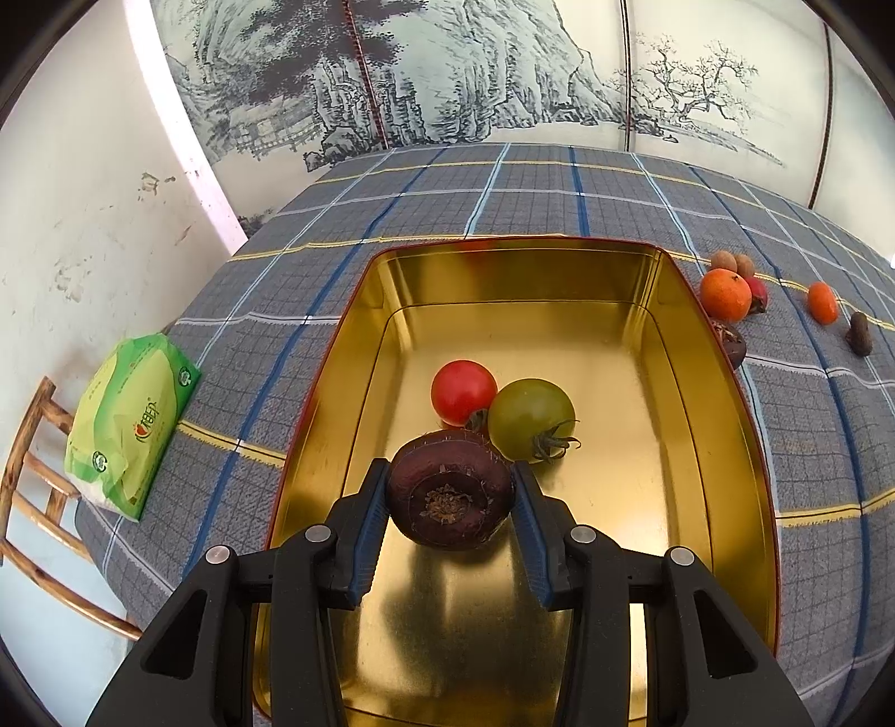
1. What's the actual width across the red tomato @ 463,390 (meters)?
0.031 meters
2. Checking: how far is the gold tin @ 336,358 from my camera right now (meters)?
0.153 meters
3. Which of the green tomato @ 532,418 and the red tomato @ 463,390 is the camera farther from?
the red tomato
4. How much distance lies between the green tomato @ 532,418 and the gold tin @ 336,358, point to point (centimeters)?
9.1 centimeters
